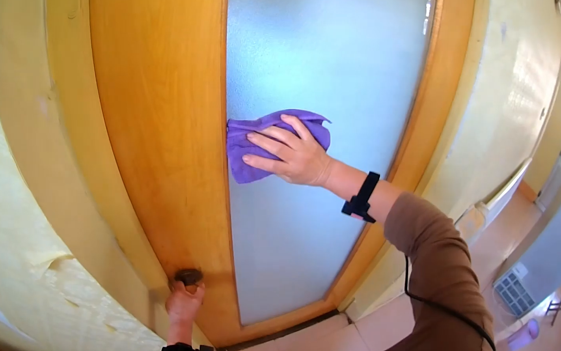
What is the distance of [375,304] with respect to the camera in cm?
120.4

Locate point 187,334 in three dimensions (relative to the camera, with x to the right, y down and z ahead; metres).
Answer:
(-0.180, 0.321, 0.382)

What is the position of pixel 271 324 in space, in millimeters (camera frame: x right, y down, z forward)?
(-36, 759, 1070)

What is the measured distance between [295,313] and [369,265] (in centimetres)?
44.7

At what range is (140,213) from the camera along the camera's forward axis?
36.8 centimetres

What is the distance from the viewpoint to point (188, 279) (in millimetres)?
507

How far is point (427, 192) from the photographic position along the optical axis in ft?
2.334

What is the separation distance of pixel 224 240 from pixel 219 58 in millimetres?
360

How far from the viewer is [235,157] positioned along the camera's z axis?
34.8cm

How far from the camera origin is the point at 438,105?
1.678ft

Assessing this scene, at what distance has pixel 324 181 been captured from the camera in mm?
405

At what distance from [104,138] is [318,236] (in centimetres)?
93.1

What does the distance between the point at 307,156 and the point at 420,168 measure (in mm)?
479

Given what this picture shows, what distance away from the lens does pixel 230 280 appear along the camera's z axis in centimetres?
60.3

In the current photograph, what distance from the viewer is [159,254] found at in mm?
444

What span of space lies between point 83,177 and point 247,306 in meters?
1.503

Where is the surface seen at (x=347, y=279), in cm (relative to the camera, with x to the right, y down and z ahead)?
(36.3, 55.9, 118.4)

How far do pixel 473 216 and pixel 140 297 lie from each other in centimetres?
116.4
